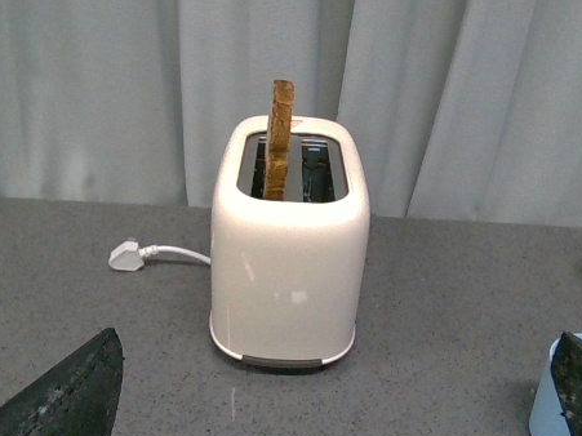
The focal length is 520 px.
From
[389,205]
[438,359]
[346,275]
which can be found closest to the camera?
[346,275]

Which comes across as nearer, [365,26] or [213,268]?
[213,268]

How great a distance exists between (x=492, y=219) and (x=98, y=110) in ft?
1.781

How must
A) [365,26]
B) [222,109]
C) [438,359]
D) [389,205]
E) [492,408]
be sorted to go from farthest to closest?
1. [389,205]
2. [222,109]
3. [365,26]
4. [438,359]
5. [492,408]

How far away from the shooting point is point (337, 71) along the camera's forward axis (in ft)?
2.059

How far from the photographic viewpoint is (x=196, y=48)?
600mm

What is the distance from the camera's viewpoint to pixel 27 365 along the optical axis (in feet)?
1.448

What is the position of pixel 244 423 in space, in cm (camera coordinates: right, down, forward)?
(-3.7, 16.5, 40.2)

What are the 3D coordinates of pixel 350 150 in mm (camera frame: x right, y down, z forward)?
(54, -62, 480)

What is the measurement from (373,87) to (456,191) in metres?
0.186

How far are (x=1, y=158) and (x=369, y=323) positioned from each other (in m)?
0.530

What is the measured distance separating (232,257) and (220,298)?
0.049 metres

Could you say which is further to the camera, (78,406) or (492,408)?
(492,408)

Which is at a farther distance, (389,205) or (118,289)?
(389,205)

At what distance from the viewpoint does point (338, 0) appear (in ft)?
1.934

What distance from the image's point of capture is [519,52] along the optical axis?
59.1 cm

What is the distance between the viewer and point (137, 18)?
592 mm

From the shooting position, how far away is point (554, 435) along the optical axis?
377 millimetres

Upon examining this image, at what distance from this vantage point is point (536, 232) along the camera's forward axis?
2.338 ft

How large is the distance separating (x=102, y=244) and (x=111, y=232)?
0.028 m

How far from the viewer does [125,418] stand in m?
0.398

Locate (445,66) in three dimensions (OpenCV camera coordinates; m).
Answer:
(0.181, -0.177, 0.616)

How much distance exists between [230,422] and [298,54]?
1.334 feet
